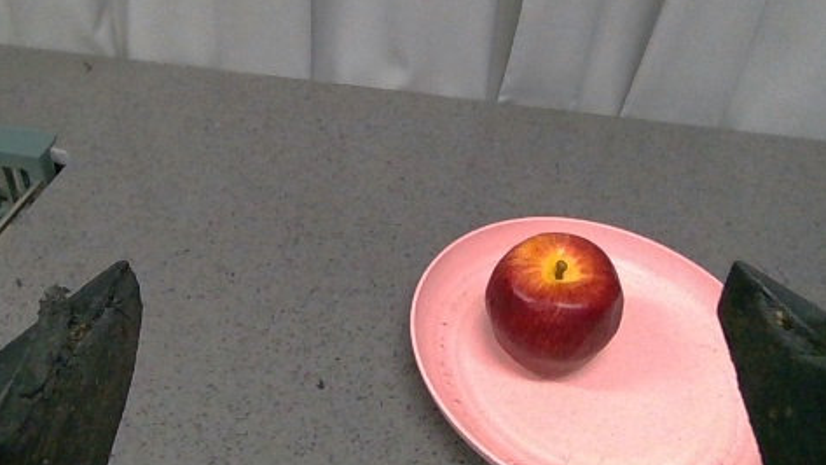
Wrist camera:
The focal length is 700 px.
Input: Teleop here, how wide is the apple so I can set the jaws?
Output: 8.4 cm
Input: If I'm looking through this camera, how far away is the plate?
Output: 39.7 cm
